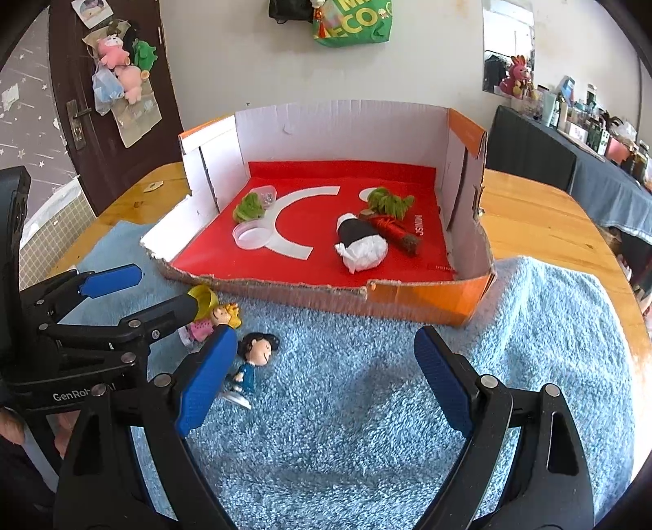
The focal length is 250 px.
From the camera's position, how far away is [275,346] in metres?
0.158

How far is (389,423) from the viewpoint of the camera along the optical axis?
0.377 feet

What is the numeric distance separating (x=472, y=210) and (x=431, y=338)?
4.87 inches

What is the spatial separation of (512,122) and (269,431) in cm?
124.6

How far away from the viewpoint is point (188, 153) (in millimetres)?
228

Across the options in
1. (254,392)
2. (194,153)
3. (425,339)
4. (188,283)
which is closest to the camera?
(425,339)

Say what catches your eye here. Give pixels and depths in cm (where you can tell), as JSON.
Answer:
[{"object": "towel", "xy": [529, 347], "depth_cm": 12.9}, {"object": "cluttered counter", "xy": [590, 135]}, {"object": "cut-down cardboard box", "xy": [407, 304], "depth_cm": 13.8}]

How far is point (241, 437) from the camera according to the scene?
0.116m

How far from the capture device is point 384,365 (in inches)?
5.70

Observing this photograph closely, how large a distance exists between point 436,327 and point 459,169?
148mm

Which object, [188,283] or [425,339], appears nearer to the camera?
[425,339]

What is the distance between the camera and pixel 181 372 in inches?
2.84

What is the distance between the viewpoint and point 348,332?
0.166 m

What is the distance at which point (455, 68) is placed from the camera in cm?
79.8

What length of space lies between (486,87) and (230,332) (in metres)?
1.386

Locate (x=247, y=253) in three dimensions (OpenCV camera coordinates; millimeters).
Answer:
(-71, -6, 226)

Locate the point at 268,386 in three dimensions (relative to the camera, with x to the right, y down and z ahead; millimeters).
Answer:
(-35, 79, 141)

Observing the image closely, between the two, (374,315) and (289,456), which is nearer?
(289,456)
